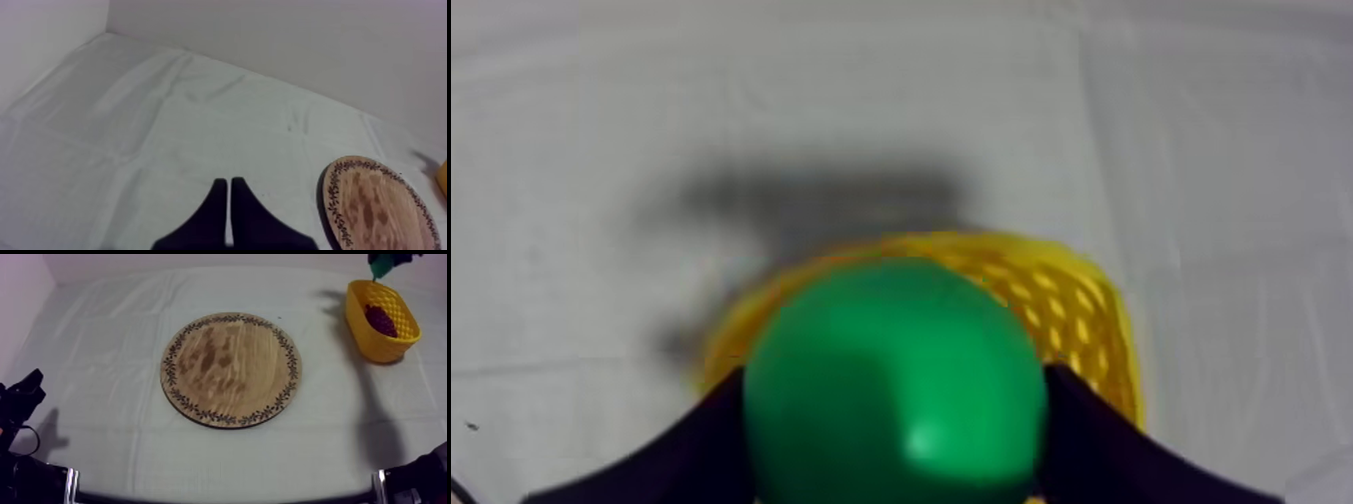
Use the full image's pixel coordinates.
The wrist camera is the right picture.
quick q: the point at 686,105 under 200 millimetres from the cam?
no
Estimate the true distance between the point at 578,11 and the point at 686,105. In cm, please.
10.7 centimetres
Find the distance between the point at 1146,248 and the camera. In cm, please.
37.5 centimetres
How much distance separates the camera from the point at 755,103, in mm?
348 millimetres
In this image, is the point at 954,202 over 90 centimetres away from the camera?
no
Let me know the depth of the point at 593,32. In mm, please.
338 millimetres
